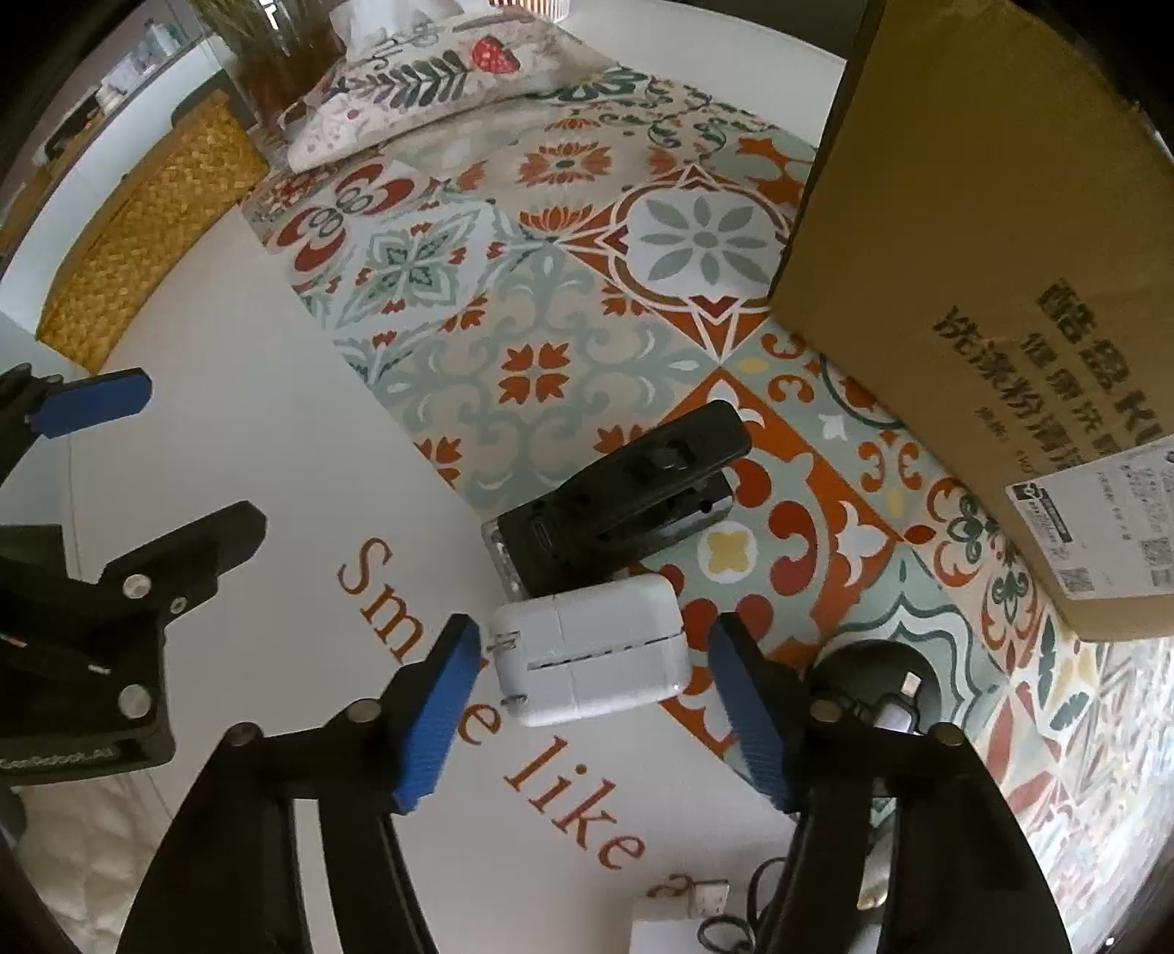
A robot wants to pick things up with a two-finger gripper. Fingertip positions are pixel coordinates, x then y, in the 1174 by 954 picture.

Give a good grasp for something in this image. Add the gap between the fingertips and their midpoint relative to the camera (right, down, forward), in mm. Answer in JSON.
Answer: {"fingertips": [[500, 740], [699, 543]], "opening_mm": 82, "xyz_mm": [2, 40, 122]}

